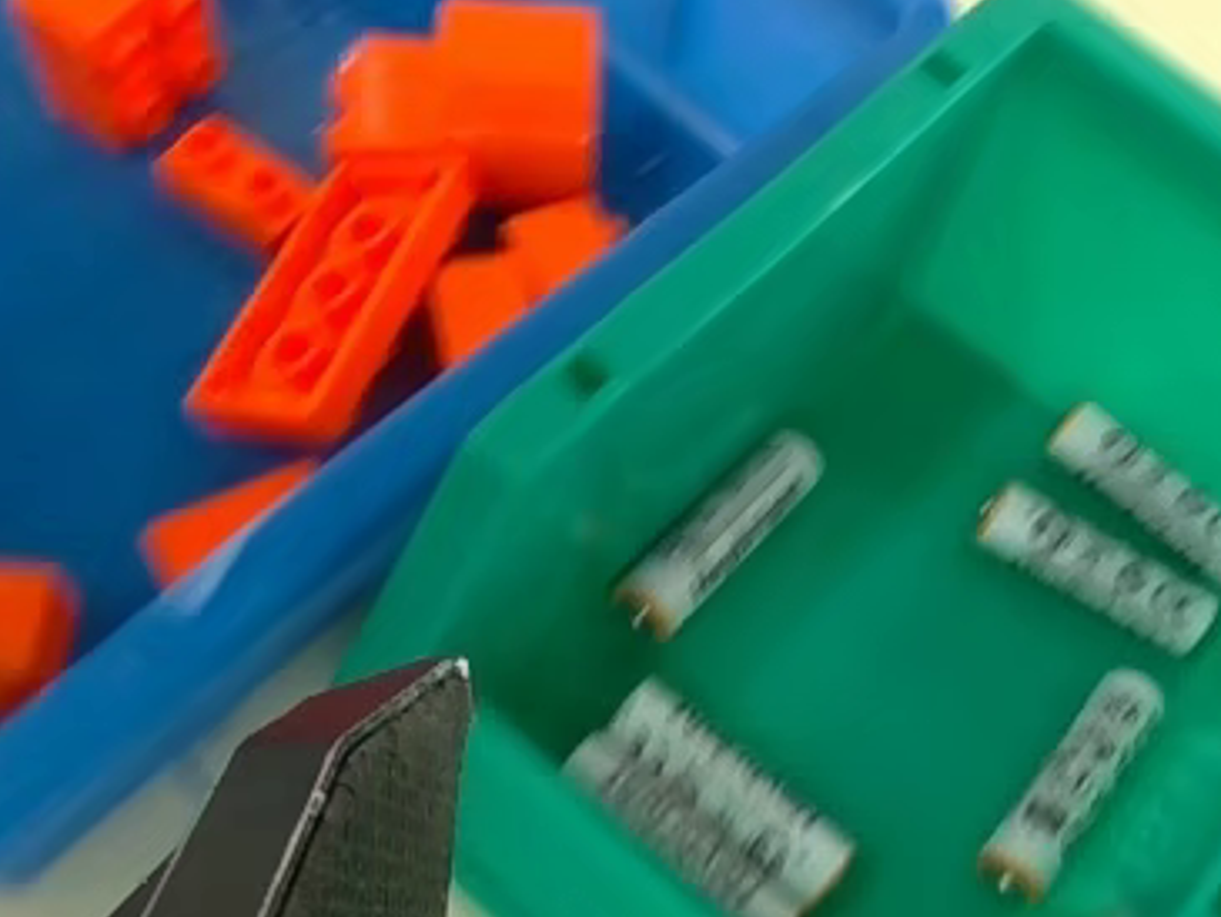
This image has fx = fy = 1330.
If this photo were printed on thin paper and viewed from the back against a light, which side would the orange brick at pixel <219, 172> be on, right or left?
right
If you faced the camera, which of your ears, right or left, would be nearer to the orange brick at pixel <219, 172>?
right
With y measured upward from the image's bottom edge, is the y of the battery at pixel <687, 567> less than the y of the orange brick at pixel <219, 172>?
yes
